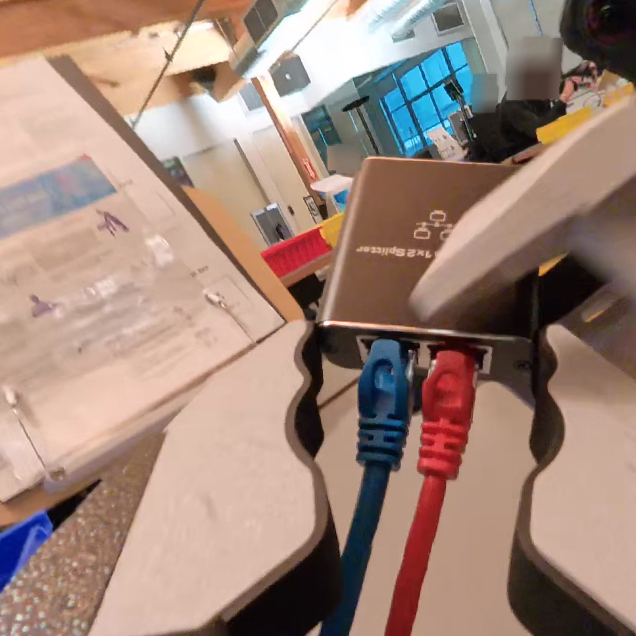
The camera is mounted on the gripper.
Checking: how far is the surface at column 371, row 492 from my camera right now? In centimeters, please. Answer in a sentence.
The z-distance from the camera to the surface at column 371, row 492 is 11 centimeters.
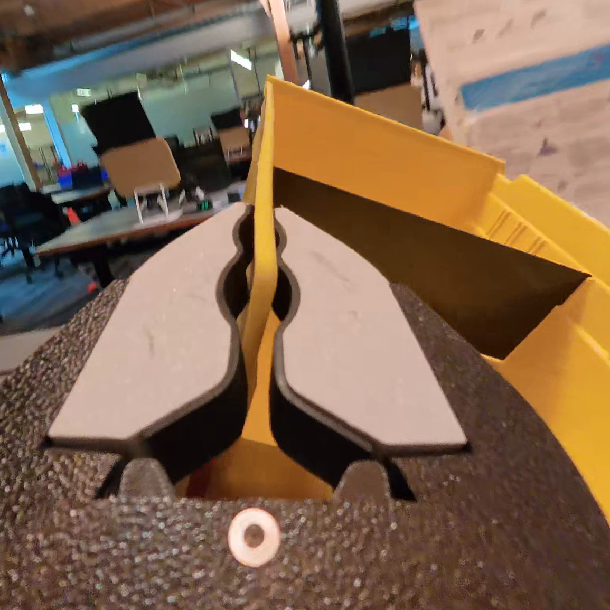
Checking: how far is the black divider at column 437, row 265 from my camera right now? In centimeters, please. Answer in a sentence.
The z-distance from the camera to the black divider at column 437, row 265 is 26 centimeters.
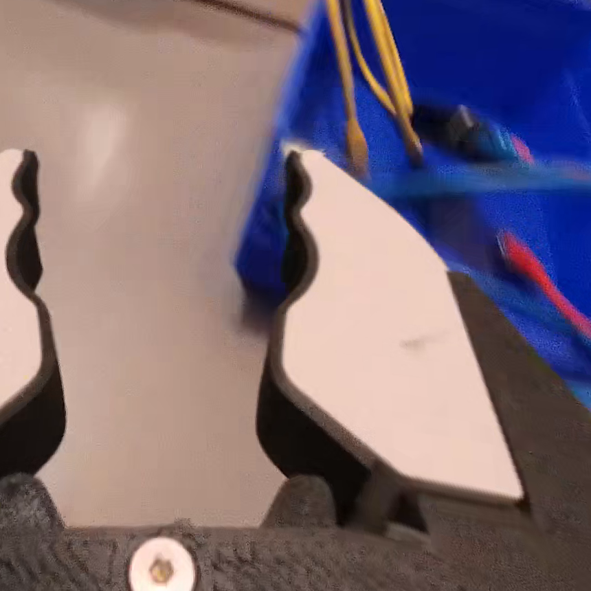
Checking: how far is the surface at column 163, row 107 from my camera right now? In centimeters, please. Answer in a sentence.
The z-distance from the camera to the surface at column 163, row 107 is 36 centimeters.
